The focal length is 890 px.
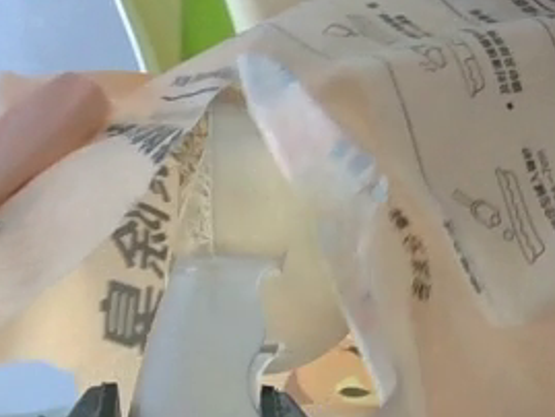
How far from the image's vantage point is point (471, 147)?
21.5cm

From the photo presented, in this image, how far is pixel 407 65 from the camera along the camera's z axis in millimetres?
222

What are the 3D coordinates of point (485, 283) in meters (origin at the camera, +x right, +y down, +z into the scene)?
(0.045, 0.017, 0.199)

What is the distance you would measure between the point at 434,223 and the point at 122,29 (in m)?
0.739

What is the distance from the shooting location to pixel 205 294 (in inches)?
6.28

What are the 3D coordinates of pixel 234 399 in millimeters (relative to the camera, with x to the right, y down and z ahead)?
(-7, 29, 134)

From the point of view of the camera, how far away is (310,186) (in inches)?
7.34

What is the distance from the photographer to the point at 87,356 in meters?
0.209

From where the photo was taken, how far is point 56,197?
0.813ft

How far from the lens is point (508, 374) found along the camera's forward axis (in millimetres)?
201

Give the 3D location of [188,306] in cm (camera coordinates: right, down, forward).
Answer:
(-1.6, 1.7, 15.6)

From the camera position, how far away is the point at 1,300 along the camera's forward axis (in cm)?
21.5

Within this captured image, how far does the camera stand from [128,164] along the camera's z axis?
23.4cm
